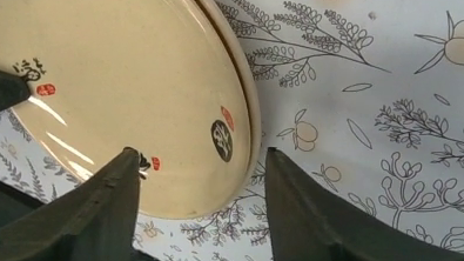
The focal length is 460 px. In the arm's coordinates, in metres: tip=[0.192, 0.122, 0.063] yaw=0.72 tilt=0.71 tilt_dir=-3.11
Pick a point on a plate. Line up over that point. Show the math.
Plate: pixel (101, 48)
Going straight down, the gripper lands at: (243, 126)
Offset right in the image ≈ -0.084 m
Offset up in the image ≈ 0.010 m
Image right, in the arm's axes = (cos(yaw), sin(yaw)) = (cos(0.72), sin(0.72)) = (0.752, 0.659)
Image up, in the arm's axes = (-sin(yaw), cos(yaw)) = (-0.659, 0.752)
Move = offset right * image right + offset up * image up = -0.084 * (0.752, 0.659) + 0.010 * (-0.659, 0.752) = (-0.070, -0.048) m
Goal = tip + move = (0.192, 0.122) + (-0.070, -0.048) = (0.122, 0.074) m
Distance to move = sqrt((-0.070)^2 + (-0.048)^2) = 0.085 m
Lined up before moving (within 0.02 m)? 0.085 >= 0.02, so no
